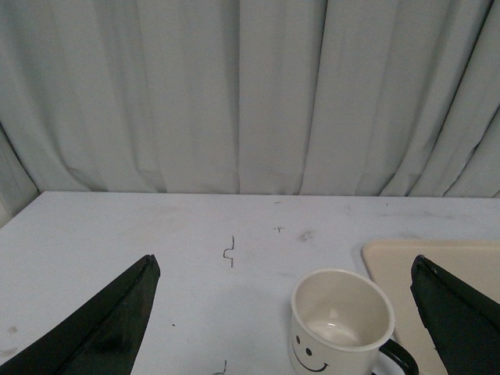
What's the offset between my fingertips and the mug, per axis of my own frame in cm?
right by 9.8 cm, down by 24.8 cm, forward by 16.7 cm
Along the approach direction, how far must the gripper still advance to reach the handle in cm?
approx. 8.4 cm
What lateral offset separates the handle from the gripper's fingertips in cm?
right by 12.2 cm
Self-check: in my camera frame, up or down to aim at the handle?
down
